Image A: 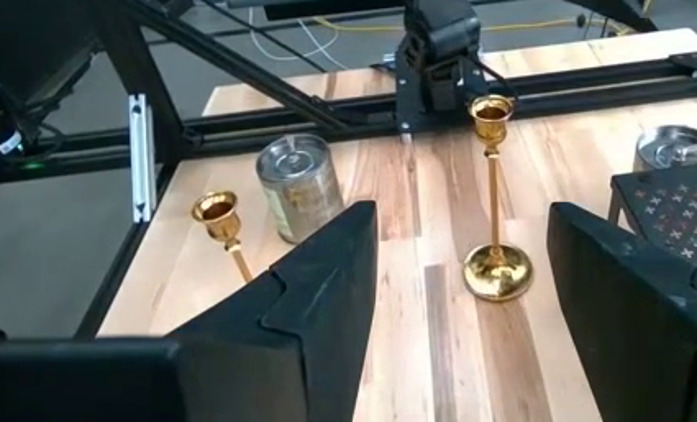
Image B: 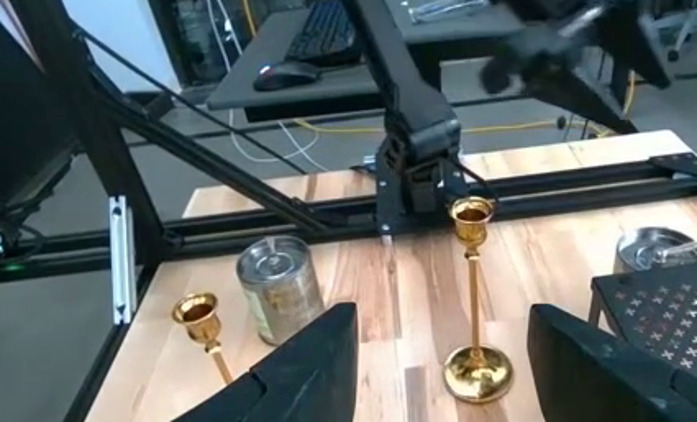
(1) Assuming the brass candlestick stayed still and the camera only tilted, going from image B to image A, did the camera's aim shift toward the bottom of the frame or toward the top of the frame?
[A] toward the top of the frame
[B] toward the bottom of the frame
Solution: B
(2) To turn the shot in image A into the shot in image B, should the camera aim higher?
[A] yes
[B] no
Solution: A
